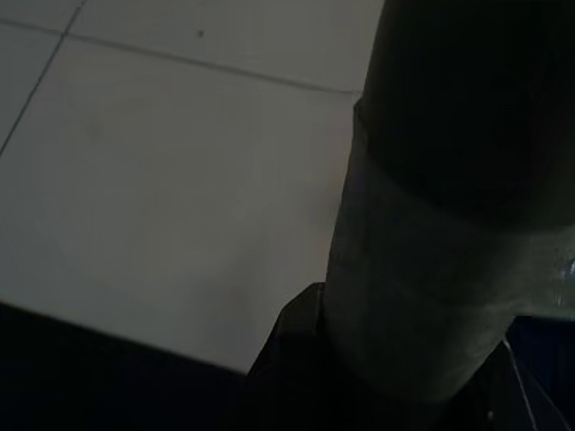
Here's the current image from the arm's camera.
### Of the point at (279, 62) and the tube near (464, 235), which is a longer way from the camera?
The point at (279, 62).

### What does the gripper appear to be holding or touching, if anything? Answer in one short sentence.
It appears to be holding or touching a large cylindrical object with a dark part and a grey part.

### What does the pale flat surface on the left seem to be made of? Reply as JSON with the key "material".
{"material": "tile"}

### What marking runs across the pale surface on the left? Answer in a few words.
thin dark straight lines

